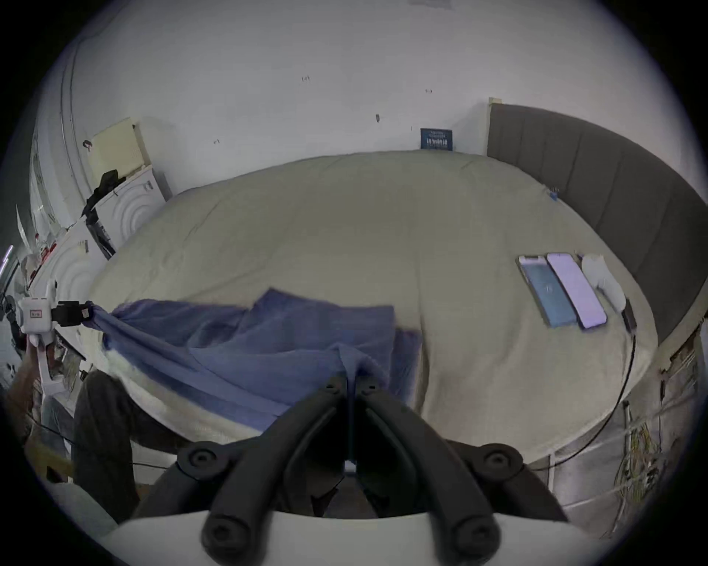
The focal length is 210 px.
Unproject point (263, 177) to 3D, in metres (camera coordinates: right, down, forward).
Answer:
(-0.411, -0.479, 0.817)

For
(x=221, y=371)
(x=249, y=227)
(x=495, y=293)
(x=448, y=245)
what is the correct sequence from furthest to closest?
(x=249, y=227) > (x=448, y=245) > (x=495, y=293) > (x=221, y=371)

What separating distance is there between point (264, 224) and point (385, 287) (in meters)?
0.34

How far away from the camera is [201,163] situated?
100.5 cm

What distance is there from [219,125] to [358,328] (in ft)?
4.66

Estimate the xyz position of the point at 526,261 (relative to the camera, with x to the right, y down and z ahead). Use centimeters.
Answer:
(29.4, -3.7, 27.8)

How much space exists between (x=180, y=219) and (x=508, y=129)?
1425 millimetres

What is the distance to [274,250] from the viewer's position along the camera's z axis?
1.227 feet

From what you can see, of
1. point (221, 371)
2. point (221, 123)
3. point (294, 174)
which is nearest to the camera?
point (221, 371)

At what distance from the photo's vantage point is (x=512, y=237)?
323mm

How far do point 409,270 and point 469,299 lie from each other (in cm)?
9.5

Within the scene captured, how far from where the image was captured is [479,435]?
14.5 centimetres

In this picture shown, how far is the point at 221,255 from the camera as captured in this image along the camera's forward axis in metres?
0.39

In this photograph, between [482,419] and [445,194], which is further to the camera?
[445,194]

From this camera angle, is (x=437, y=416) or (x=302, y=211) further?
(x=302, y=211)

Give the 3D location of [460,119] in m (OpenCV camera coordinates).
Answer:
(0.558, -0.862, 0.783)

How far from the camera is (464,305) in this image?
247 mm

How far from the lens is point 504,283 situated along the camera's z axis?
25.9cm

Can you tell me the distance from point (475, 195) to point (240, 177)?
1.15m

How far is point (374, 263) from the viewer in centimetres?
31.8

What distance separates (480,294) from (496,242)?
5.50 inches

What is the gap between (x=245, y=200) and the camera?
2.006ft

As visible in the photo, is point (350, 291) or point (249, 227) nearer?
point (350, 291)
